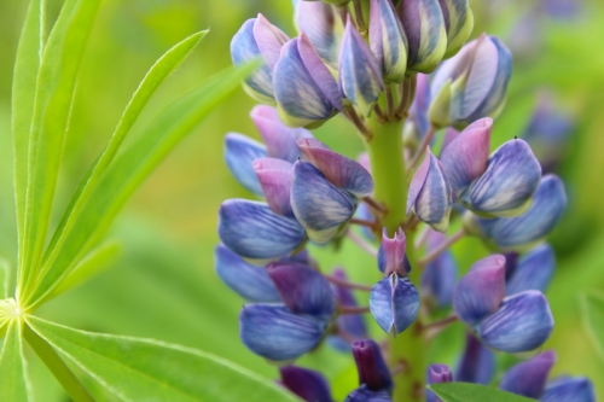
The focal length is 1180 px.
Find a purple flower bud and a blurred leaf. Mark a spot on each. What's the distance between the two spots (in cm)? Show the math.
Purple flower bud: pixel (359, 71), depth ≈ 18.4 cm
Blurred leaf: pixel (108, 157), depth ≈ 17.9 cm
Offset across the image ≈ 4.1 cm
Depth offset = 18.4 - 17.9 = 0.5 cm
Straight-line distance = √(offset across the image² + depth offset²) = √(4.1² + 0.5²) = 4.1 cm
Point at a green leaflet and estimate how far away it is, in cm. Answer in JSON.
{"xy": [135, 172], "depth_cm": 17.6}
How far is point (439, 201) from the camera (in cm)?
19.0
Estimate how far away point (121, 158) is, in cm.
18.5
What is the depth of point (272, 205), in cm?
20.3
